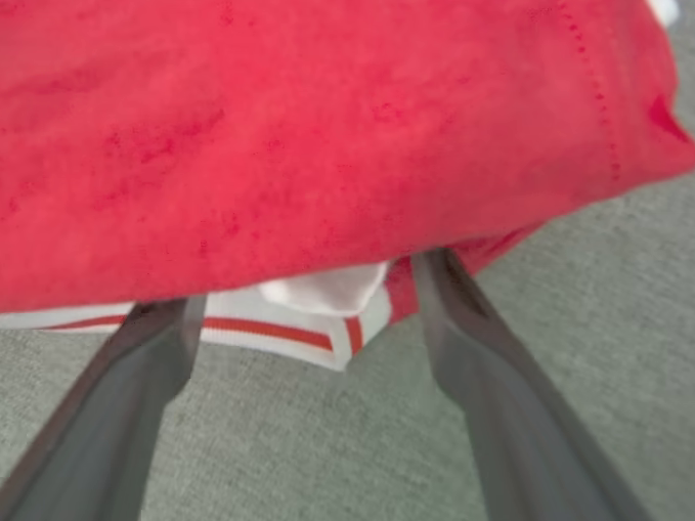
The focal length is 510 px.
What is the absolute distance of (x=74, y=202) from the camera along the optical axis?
0.256 ft

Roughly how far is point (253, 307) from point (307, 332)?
0.048 feet

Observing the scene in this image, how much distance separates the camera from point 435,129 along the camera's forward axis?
0.264 ft

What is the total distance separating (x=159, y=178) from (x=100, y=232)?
0.51 inches

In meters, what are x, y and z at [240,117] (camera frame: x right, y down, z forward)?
(-0.019, -0.026, 0.086)

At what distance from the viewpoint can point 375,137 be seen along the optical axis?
81 millimetres

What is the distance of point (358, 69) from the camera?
0.086 m

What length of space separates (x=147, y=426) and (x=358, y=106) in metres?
0.061

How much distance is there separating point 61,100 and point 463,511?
0.415 feet

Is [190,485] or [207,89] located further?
[190,485]

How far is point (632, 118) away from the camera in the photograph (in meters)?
0.089

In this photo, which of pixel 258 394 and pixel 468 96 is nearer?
pixel 468 96

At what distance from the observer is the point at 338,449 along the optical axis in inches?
5.03

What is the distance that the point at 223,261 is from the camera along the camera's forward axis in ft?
0.261

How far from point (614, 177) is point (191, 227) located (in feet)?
0.243

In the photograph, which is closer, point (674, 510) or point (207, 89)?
point (207, 89)

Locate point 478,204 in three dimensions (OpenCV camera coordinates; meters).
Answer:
(0.022, -0.010, 0.085)

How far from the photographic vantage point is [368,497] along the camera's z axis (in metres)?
0.127

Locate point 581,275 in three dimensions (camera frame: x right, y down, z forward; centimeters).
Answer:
(6.0, 0.4, 13.4)

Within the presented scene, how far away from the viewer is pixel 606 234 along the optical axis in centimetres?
13.5

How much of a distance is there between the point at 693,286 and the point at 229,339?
0.119 m
